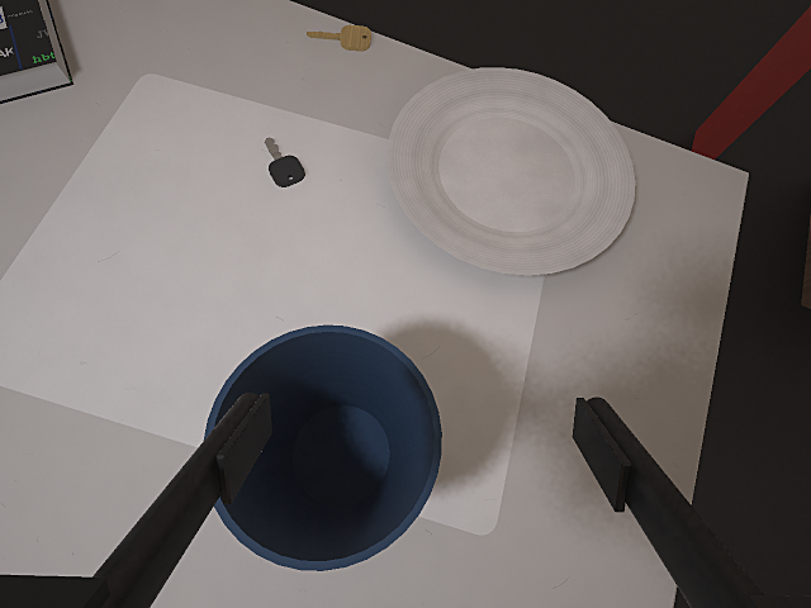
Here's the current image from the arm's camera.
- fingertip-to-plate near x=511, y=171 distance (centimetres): 29.6
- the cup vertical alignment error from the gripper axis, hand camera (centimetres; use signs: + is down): 10.4
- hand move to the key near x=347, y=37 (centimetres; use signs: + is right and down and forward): -6.6, -16.8, 35.2
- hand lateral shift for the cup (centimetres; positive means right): -5.2
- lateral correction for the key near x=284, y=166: left
